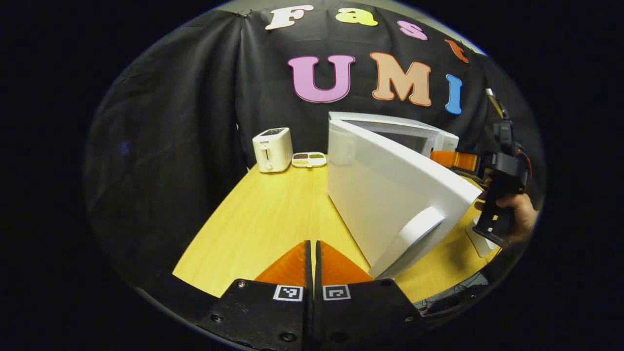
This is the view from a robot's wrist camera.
Check whether the distance from the camera to the small divided dish seen at (308, 159) is below 90 centimeters. (Y/N)
Y

How far away from the viewer does pixel (299, 80) sit?
Roughly 59 centimeters.

need distance pixel (299, 80) to pixel (315, 147)
Estimated: 40 centimeters.

